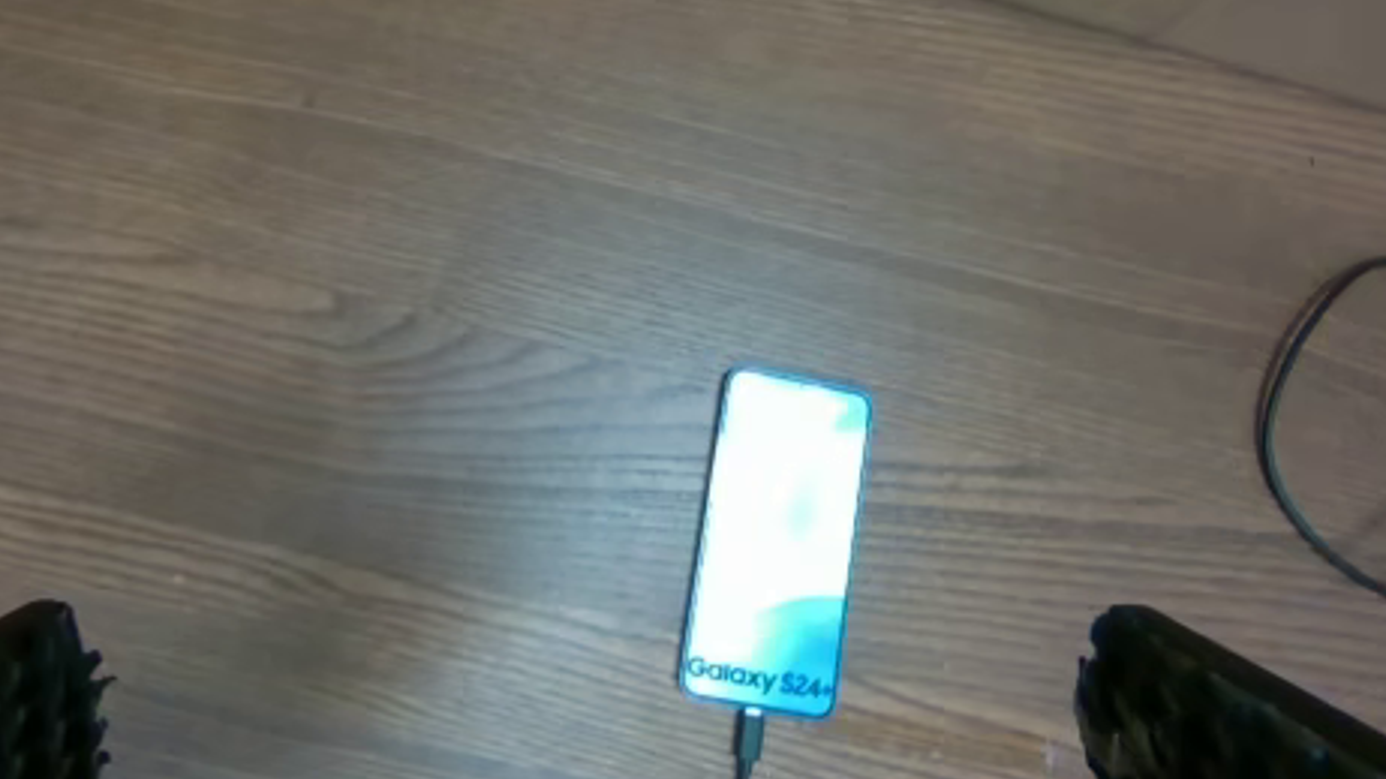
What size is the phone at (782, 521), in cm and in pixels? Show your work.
Real span ≈ 15.8 cm
Endpoints: (753, 706), (805, 379)
Apparent span = √((805 - 753)² + (706 - 379)²) = 331 px
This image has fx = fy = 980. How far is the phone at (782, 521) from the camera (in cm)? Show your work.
Distance = focal length · real span / apparent span = 980 · 15.8 / 331 = 46.8 cm
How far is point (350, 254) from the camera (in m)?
0.482
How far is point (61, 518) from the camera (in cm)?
44.3
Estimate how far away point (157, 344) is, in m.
0.462
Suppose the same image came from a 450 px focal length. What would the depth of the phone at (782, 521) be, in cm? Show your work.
Distance = focal length · real span / apparent span = 450 · 15.8 / 331 = 21.5 cm
